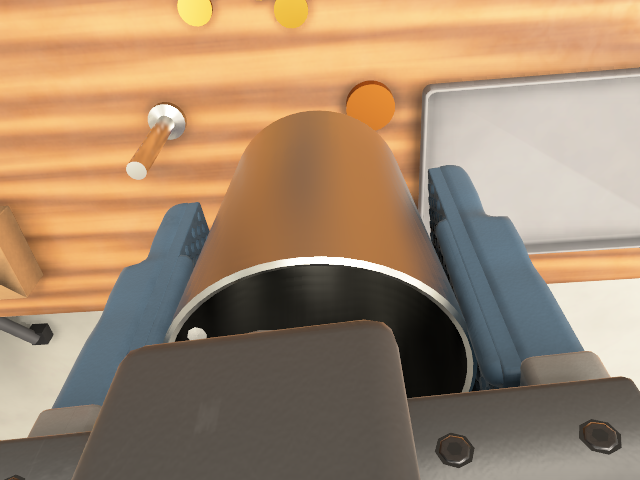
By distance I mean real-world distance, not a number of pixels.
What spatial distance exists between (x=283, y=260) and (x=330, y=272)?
0.092 metres

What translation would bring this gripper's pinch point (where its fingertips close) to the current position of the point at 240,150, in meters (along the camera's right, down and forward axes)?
(-0.098, -0.106, 0.477)

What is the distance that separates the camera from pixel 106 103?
60.0 centimetres

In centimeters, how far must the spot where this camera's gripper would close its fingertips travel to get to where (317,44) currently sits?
45.4

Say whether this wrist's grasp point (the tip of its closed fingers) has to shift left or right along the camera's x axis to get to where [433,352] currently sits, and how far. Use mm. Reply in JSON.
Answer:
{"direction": "right", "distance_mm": 28}

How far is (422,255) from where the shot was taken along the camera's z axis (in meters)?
0.104

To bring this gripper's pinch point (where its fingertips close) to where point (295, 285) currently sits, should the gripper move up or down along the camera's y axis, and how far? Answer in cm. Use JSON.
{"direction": "down", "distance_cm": 2.1}

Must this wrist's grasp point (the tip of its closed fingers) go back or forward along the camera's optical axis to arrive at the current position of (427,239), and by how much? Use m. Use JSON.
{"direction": "back", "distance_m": 0.040}

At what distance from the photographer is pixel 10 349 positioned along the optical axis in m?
1.981

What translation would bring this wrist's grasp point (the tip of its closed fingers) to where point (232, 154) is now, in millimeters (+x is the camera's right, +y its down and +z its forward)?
(-109, -101, 480)

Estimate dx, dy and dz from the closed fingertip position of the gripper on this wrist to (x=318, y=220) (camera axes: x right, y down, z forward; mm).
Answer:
(0, 1, -58)

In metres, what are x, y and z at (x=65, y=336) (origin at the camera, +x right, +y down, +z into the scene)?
(-0.963, 0.365, 1.940)

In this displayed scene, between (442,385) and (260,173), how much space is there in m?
0.067

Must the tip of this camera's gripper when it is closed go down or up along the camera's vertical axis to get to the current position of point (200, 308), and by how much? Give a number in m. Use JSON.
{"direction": "down", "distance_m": 0.022}

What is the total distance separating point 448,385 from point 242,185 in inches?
2.71

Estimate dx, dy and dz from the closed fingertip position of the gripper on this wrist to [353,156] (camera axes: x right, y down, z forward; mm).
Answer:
(9, -16, -26)

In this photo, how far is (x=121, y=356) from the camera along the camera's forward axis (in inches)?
4.04

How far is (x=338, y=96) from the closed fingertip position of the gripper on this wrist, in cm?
46.7

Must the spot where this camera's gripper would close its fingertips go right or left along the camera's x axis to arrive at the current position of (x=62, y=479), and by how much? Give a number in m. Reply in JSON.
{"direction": "left", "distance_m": 0.035}

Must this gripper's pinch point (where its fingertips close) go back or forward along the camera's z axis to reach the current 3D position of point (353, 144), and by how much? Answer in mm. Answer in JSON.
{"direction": "back", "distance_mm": 19}
